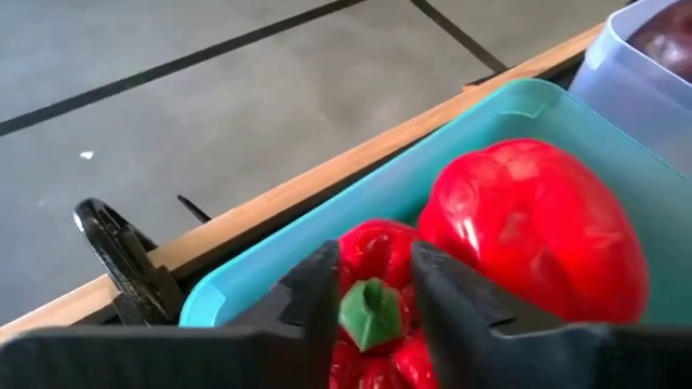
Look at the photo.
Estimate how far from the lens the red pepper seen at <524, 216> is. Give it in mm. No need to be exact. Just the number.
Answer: 123
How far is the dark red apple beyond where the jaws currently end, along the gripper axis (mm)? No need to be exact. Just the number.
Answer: 104
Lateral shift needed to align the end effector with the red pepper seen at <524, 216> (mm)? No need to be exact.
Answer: 52 to the right
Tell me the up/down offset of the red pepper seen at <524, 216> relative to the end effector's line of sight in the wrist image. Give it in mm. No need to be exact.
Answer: 7 up
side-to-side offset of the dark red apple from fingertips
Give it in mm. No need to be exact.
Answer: 155 to the right
